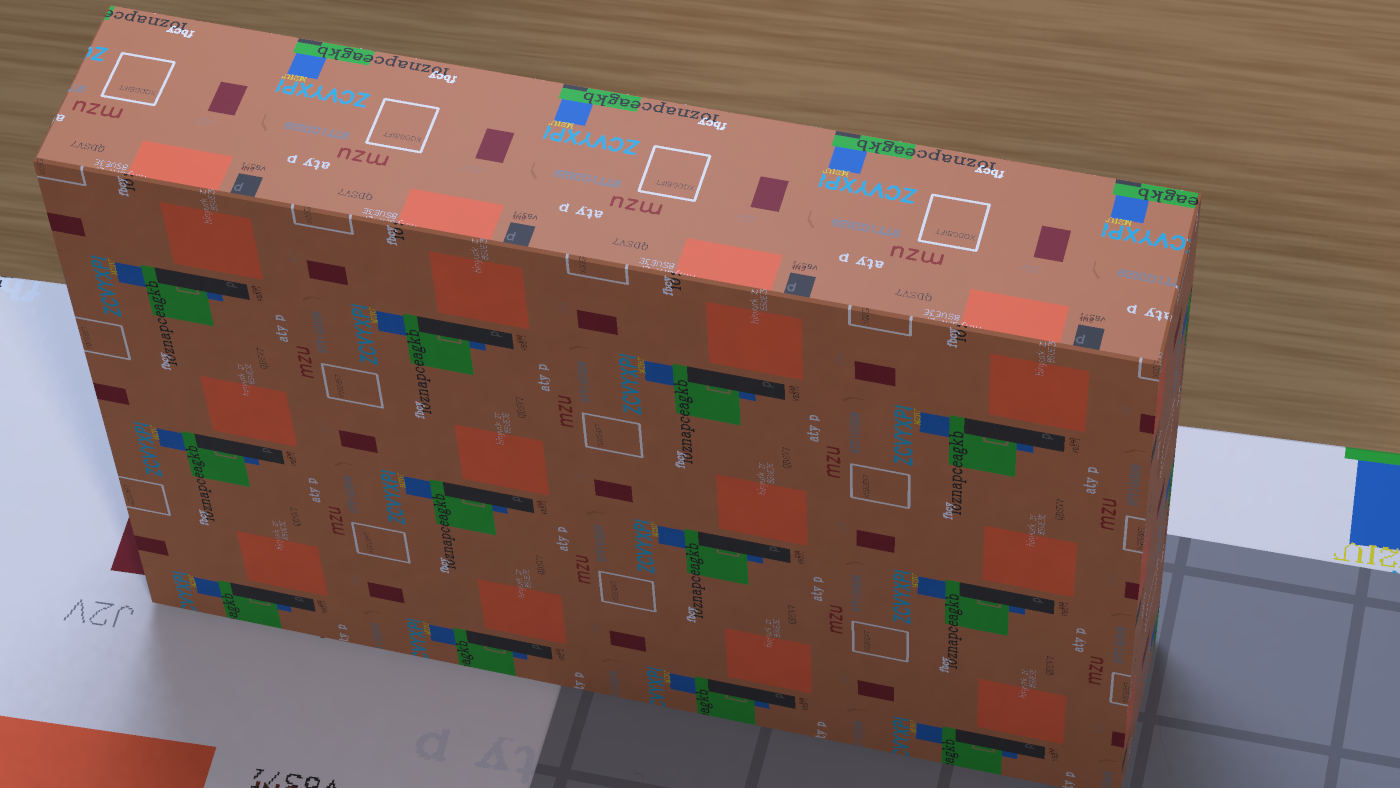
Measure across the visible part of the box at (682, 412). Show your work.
Actual size ≈ 29.3 cm
Edge pixels: (72, 307), (1170, 497)
Size in the image = sqrt((1170 - 72)^2 + (497 - 307)^2) = 1114 px
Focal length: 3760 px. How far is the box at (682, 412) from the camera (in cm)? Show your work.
Distance = focal length * actual size / size in the image = 3760 * 29.3 / 1114 = 98.9 cm
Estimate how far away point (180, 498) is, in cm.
105.1
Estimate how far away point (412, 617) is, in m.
1.07
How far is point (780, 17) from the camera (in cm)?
217.3
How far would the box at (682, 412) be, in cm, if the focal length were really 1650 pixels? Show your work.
Distance = focal length * actual size / size in the image = 1650 * 29.3 / 1114 = 43.4 cm
